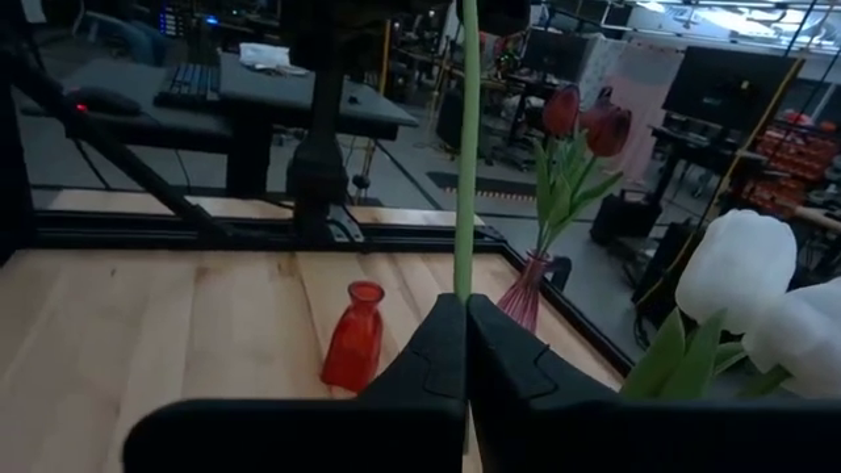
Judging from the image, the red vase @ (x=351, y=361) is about 4.4 inches long.
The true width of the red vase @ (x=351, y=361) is 1.9 inches.
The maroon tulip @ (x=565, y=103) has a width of 1.3 inches.
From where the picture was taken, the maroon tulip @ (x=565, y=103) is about 16.4 inches away.
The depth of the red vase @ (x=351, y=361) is 17.0 inches.
